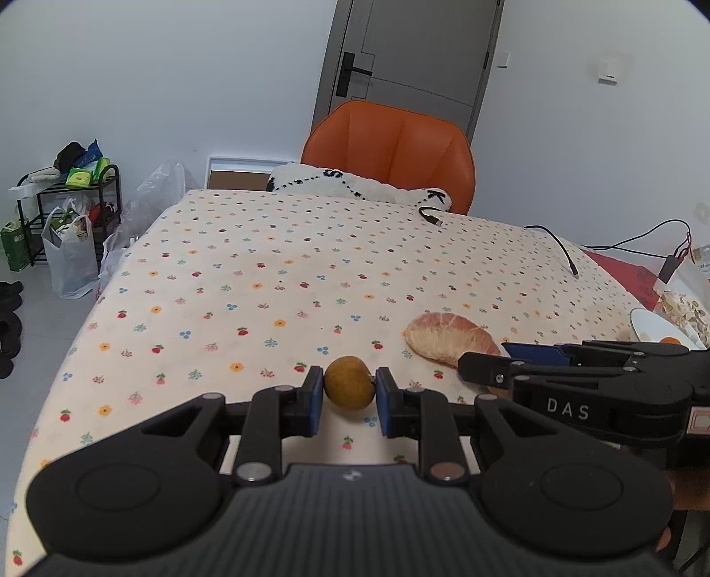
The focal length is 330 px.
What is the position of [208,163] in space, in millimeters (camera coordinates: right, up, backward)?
(-708, 658, -1427)

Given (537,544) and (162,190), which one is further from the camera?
(162,190)

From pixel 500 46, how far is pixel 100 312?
6.642ft

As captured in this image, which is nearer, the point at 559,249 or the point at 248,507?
the point at 248,507

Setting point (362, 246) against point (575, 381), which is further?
point (362, 246)

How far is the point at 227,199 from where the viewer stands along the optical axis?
0.396 m

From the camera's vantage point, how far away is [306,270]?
0.286 m

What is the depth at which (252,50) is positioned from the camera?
3.880 ft

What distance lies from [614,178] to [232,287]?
4.040 feet

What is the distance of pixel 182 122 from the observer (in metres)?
1.297

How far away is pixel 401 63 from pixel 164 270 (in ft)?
5.410

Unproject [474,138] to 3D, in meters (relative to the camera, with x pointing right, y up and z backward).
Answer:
(0.694, 0.895, -1.631)

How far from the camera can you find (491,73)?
4.608 ft

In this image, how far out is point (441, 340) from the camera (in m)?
0.217

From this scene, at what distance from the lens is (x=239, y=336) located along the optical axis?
20.2 centimetres

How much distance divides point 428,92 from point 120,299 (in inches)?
69.19

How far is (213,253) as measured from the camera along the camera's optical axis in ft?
0.914

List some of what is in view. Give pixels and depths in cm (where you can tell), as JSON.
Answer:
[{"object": "white bowl", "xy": [652, 326]}, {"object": "flowered tablecloth", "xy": [275, 275], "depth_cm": 26.9}, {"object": "white cushion", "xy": [355, 184], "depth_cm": 81.2}, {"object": "orange chair", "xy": [391, 150], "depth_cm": 88.3}, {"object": "small round brown fruit", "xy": [349, 381], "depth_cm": 14.6}, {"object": "segment", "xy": [448, 339], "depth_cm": 21.6}]
